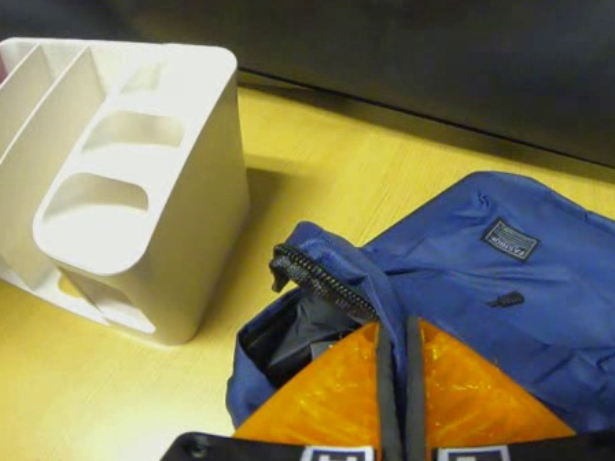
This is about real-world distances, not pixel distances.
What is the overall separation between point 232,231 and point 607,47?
0.443m

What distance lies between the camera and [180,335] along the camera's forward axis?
1.181ft

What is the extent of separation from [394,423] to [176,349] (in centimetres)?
31.6

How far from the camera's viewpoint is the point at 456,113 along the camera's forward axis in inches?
19.95

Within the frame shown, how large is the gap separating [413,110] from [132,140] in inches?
14.01

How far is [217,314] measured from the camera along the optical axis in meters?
0.395

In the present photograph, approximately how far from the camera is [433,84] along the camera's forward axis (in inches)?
18.85

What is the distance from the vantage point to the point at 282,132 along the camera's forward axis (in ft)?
1.870

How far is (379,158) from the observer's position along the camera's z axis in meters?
0.533

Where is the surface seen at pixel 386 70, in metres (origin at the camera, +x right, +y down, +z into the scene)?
(0.091, -0.215, 0.487)

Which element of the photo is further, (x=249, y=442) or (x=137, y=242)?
(x=137, y=242)

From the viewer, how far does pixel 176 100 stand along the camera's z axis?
1.162ft

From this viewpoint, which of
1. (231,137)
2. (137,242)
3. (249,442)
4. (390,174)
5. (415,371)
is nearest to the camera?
(249,442)

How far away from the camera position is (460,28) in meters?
0.393

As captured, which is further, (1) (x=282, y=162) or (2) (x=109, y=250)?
(1) (x=282, y=162)

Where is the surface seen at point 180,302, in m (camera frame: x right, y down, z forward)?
(-0.101, 0.067, 0.337)

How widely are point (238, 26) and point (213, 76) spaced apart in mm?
198

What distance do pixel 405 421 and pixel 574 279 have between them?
31.9cm

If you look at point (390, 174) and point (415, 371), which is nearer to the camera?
point (415, 371)

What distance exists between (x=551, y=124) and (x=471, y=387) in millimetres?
474

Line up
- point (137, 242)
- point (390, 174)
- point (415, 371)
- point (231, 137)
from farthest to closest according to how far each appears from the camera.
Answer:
1. point (390, 174)
2. point (231, 137)
3. point (137, 242)
4. point (415, 371)

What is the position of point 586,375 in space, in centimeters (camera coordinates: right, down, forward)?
(20.0, 13.9, 27.5)

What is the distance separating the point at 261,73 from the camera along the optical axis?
58.0cm
